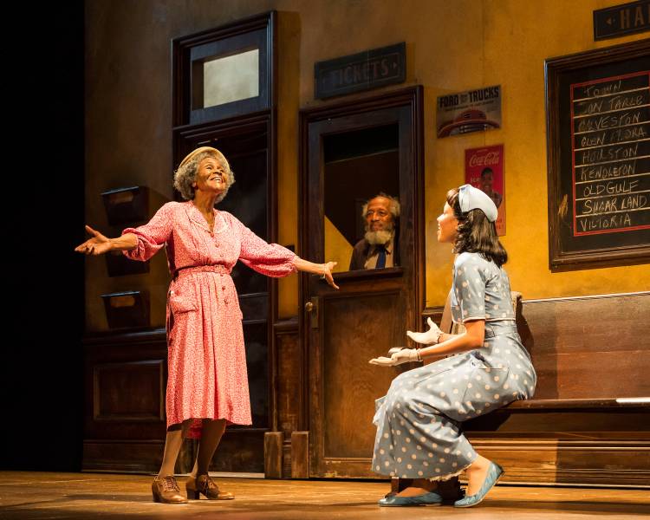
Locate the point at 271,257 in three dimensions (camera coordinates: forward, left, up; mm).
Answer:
(4965, 241, 10)

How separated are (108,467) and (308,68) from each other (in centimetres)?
301

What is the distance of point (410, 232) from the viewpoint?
20.3 feet

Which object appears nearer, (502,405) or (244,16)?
(502,405)

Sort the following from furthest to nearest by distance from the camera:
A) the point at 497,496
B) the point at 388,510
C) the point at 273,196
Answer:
the point at 273,196 → the point at 497,496 → the point at 388,510

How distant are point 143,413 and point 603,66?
3771 mm

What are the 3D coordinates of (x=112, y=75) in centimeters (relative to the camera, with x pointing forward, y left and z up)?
(786, 153, 132)

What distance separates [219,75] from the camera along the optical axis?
7.35 metres

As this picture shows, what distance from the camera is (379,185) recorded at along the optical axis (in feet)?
21.1

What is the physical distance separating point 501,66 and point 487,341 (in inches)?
87.2

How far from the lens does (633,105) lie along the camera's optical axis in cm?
547

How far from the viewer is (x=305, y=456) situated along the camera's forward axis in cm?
644

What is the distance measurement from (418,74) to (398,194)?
2.27 ft

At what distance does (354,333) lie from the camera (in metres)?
6.38

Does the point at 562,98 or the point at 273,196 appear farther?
the point at 273,196

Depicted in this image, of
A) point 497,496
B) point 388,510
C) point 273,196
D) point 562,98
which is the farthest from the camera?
point 273,196

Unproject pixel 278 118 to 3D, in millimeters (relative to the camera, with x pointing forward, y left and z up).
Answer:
(6875, 291, 888)

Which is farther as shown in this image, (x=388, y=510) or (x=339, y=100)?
(x=339, y=100)

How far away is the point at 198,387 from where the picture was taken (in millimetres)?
4578

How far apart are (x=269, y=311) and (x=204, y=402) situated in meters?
2.26

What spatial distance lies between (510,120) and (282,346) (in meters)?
1.99

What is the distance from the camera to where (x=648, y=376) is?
5227mm

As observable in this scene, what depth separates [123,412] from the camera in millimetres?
7473
